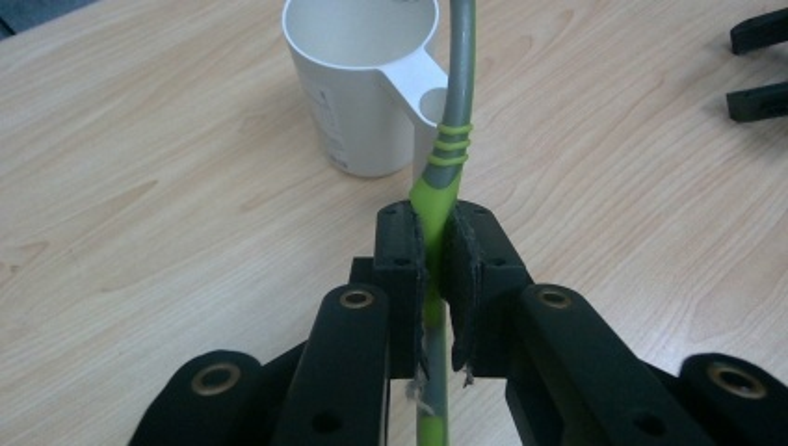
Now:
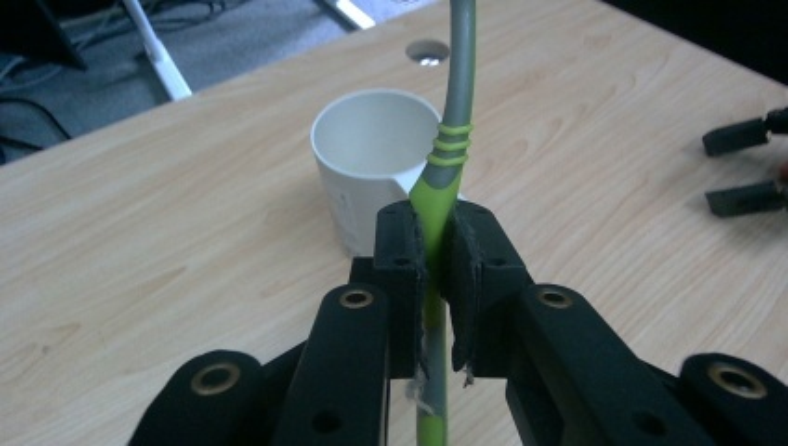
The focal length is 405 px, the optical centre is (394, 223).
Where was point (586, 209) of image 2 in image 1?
[594, 113]
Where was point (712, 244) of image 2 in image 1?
[727, 151]
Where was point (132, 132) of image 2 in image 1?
[81, 28]
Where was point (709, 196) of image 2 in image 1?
[730, 98]
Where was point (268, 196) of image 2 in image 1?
[243, 101]
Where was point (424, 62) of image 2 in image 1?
out of view
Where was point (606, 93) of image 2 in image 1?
out of view
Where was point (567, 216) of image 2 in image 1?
[573, 121]
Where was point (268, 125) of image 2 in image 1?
[239, 19]
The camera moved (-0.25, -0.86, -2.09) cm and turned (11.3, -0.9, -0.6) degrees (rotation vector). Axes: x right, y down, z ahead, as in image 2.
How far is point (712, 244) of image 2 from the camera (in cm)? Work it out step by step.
Match in image 1: (727, 151)
Lens distortion: small
With the camera's turn undone = (727, 151) rotated by (-11.3, 0.9, 0.6) degrees = (733, 235)
Shift in x = 733 - 712 = 21 px
Pixels from centre = 733 - 394 = 339 px
Depth = (focal length * move right - pixels from centre * move ahead) / shift = (405 * (-0.25) - 339 * (-2.09)) / 21 = (-101.25 - (-708.51)) / 21 = 607.26 / 21 = 28.9 cm
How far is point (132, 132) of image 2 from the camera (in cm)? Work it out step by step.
Match in image 1: (81, 28)
Lens distortion: small
With the camera's turn undone = (81, 28) rotated by (-11.3, 0.9, 0.6) degrees = (114, 118)
Shift in x = 114 - 132 = -18 px
Pixels from centre = 114 - 394 = -280 px
Depth = (focal length * move right - pixels from centre * move ahead) / shift = (405 * (-0.25) - (-280) * (-2.09)) / (-18) = (-101.25 - 585.2) / (-18) = -686.45 / (-18) = 38.1 cm
